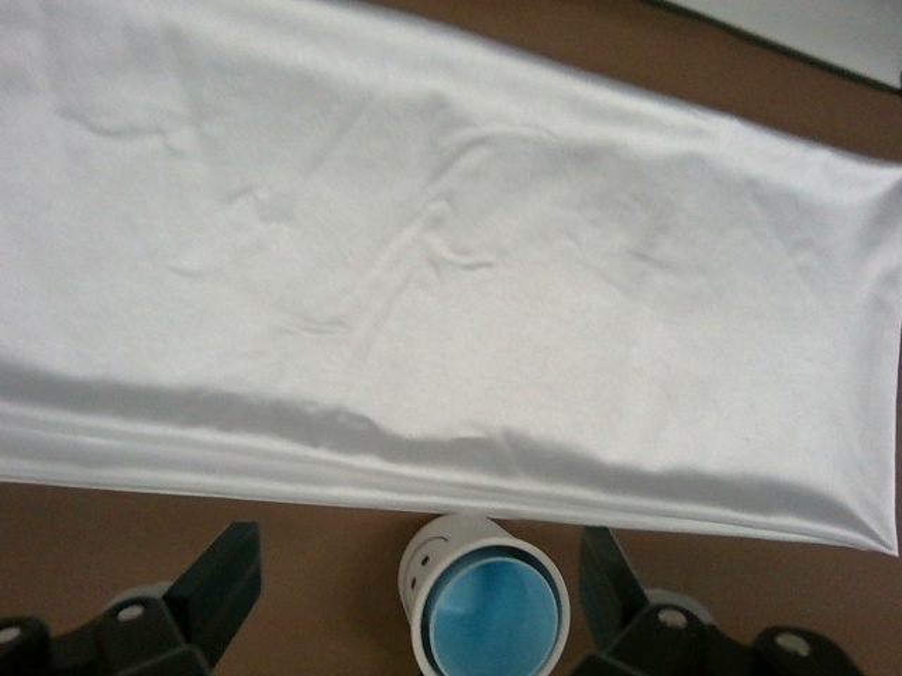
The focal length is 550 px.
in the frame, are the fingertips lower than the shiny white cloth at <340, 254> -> Yes.
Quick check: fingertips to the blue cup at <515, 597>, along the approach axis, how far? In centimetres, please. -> Approximately 15.4 cm.
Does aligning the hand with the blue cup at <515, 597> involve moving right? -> yes
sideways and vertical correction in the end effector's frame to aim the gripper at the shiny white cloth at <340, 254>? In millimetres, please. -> It's 71 mm to the left and 106 mm up in the gripper's frame.
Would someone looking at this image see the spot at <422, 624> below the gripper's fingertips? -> Yes.
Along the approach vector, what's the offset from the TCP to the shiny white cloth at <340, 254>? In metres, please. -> 0.230 m along the approach axis.
